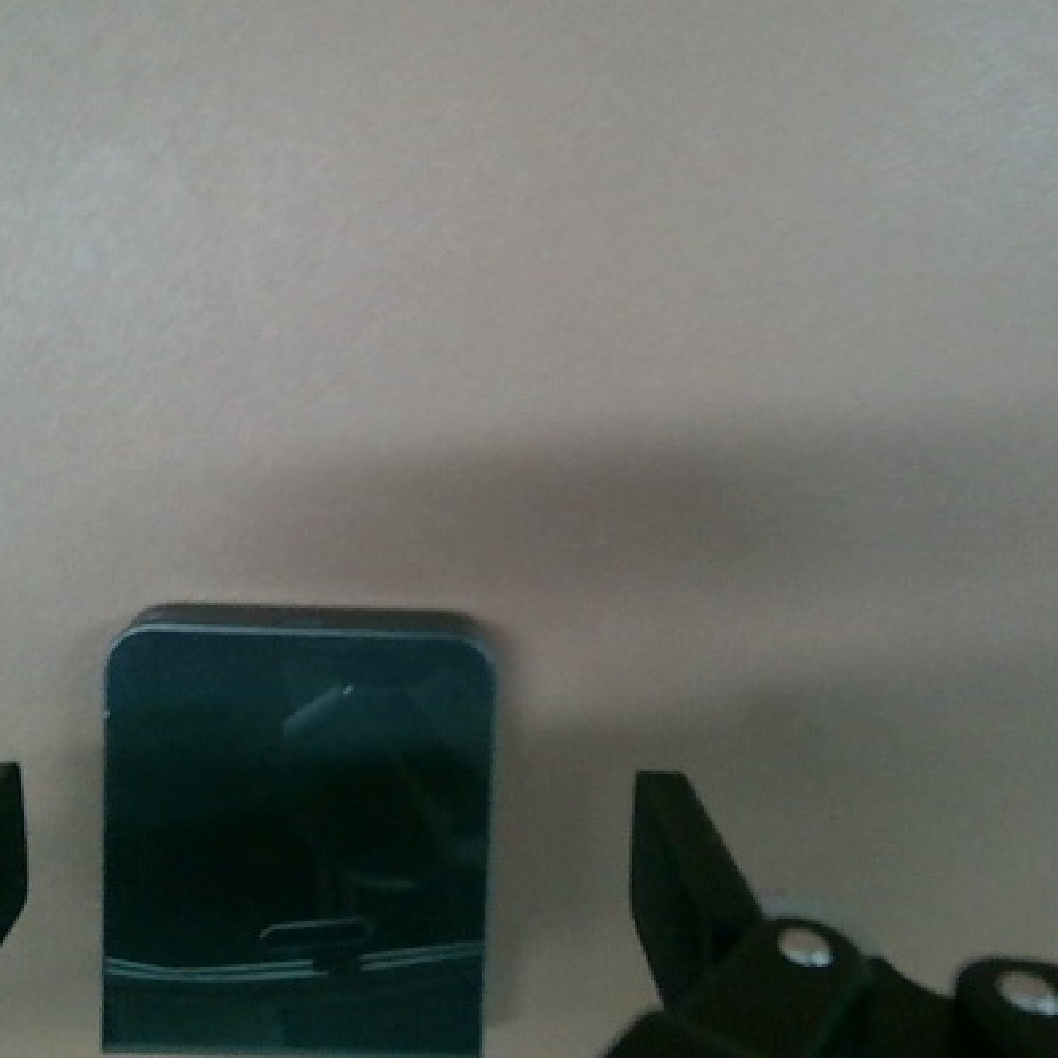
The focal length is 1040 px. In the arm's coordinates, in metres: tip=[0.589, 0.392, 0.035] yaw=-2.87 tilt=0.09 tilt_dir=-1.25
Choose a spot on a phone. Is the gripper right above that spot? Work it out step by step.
Phone: at (301, 751)
Spot straight below the gripper: (346, 739)
Error right in the image ~ -0.008 m
Error up in the image ~ -0.002 m
Image right, in the arm's axes = (cos(yaw), sin(yaw)) = (cos(-2.87), sin(-2.87)) = (-0.963, -0.268)
Image up, in the arm's axes = (-sin(yaw), cos(yaw)) = (0.268, -0.963)
Move = error right * image right + error up * image up = -0.008 * (-0.963, -0.268) + (-0.002) * (0.268, -0.963) = (0.007, 0.004) m
Goal = tip + move = (0.589, 0.392) + (0.007, 0.004) = (0.596, 0.396) m
Distance to move = sqrt(0.007**2 + 0.004**2) = 0.008 m
Lined up (within 0.02 m)? 0.008 < 0.02, so yes
